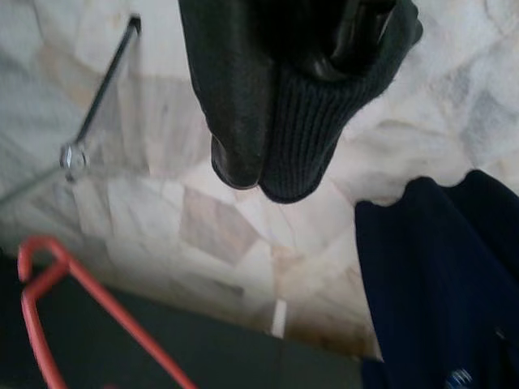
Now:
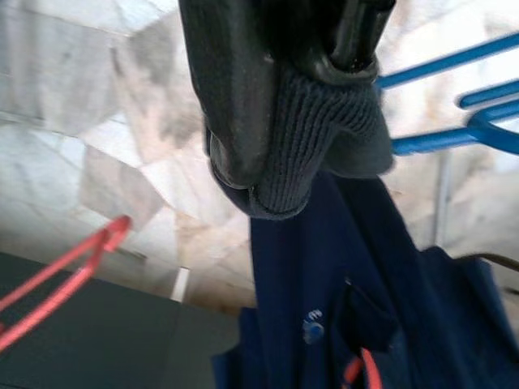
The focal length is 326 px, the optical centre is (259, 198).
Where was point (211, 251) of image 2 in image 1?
[308, 282]
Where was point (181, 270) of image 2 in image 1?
[278, 301]
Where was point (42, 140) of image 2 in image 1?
[148, 186]
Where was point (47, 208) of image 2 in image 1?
[154, 247]
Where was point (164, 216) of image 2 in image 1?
[259, 249]
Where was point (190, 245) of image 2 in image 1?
[286, 277]
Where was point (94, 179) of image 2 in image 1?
[193, 218]
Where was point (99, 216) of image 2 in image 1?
[198, 251]
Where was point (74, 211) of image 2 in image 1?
[177, 247]
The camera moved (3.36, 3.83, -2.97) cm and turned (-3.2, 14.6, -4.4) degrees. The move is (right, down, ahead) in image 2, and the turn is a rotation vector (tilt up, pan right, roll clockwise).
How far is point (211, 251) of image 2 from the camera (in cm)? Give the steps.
In image 1: (308, 282)
Lens distortion: small
Corrected for the turn = (308, 282) rotated by (3.2, -14.6, 4.4) degrees = (219, 263)
Disparity in y = 263 - 251 = 12 px
Pixels from centre = 263 - 198 = 65 px
Depth = (focal length * move down - pixels from centre * move ahead) / disparity = (326 * 3.83 - 65 * (-2.97)) / 12 = (1248.58 - (-193.05)) / 12 = 1441.63 / 12 = 120.1 cm
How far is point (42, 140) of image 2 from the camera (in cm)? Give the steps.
In image 1: (148, 186)
Lens distortion: small
Corrected for the turn = (148, 186) rotated by (3.2, -14.6, 4.4) degrees = (46, 152)
Disparity in y = 152 - 140 = 12 px
Pixels from centre = 152 - 198 = -46 px
Depth = (focal length * move down - pixels from centre * move ahead) / disparity = (326 * 3.83 - (-46) * (-2.97)) / 12 = (1248.58 - 136.62) / 12 = 1111.96 / 12 = 92.7 cm
